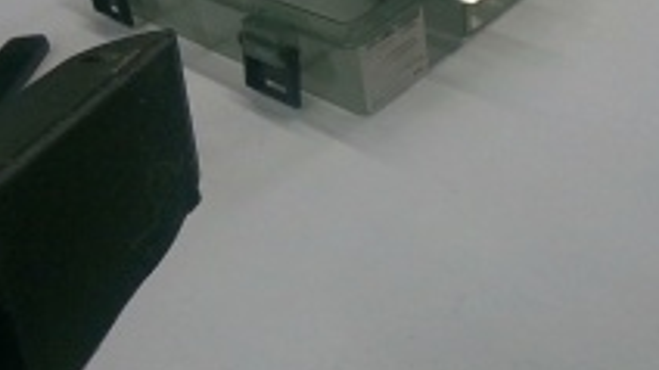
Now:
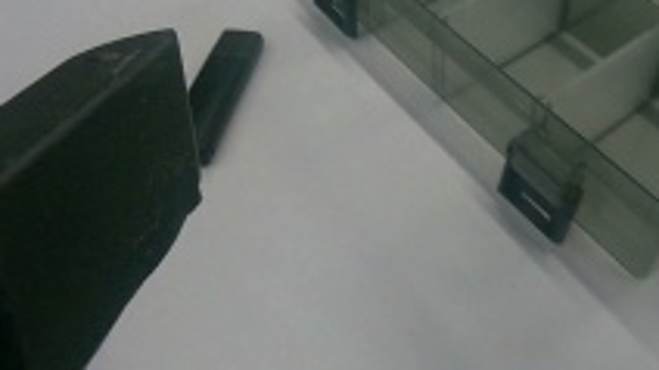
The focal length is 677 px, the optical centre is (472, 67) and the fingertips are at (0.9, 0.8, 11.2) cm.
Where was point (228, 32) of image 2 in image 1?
[12, 40]
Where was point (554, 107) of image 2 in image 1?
out of view
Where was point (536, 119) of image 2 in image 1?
[255, 8]
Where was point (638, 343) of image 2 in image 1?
[362, 153]
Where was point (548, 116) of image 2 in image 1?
[262, 0]
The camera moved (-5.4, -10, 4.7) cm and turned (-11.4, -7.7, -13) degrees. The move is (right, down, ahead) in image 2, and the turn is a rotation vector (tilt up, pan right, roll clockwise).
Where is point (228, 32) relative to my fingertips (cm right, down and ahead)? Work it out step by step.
Match in image 1: (12, 40)
Lens distortion: small
Corrected for the turn = (12, 40) rotated by (11.4, 7.7, 13) degrees = (150, -180)
Parallax in y = -180 - 32 = -212 px
Pixels from centre = -180 - 67 = -247 px
Depth = (focal length * move down - pixels from centre * move ahead) / parallax = (677 * (-10) - (-247) * 4.7) / (-212) = (-6770 - (-1160.9)) / (-212) = -5609.1 / (-212) = 26.5 cm
Right of the camera = (x - centre x) * depth / focal length = (228 - 472) * 26.5 / 677 = -9.6 cm
Down from the camera = (y - centre y) * depth / focal length = (32 - 67) * 26.5 / 677 = -1.4 cm
Offset = (right, down, depth) - fingertips = (-9.6, -1.4, 26.5) - (0.9, 0.8, 11.2) = (-10.5, -2.2, 15.3) cm
Would the fingertips close on that exact spot? no
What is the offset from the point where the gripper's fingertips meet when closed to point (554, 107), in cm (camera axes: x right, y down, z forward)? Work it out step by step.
Match in image 1: out of view, so can't triangulate
Estimated depth ≈ 20.2 cm
Right of the camera = (x - centre x) * depth / focal length = (554 - 472) * 20.2 / 677 = 2.4 cm
Down from the camera = (y - centre y) * depth / focal length = (107 - 67) * 20.2 / 677 = 1.2 cm
Offset = (right, down, depth) - fingertips = (2.4, 1.2, 20.2) - (0.9, 0.8, 11.2) = (1.5, 0.4, 9.0) cm
Would the fingertips close on that exact spot? no
